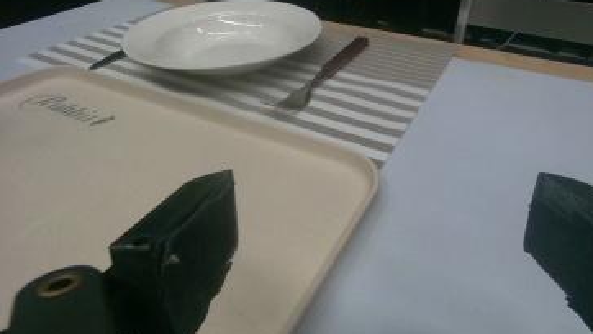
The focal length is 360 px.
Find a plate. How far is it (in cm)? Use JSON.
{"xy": [218, 36], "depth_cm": 44.6}
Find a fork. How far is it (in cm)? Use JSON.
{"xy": [295, 102], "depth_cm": 33.8}
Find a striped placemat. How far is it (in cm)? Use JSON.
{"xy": [359, 113], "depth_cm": 32.7}
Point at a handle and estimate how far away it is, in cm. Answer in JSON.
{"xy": [356, 46], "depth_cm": 42.3}
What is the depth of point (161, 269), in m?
0.061
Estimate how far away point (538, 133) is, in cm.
30.4
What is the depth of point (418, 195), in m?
0.247
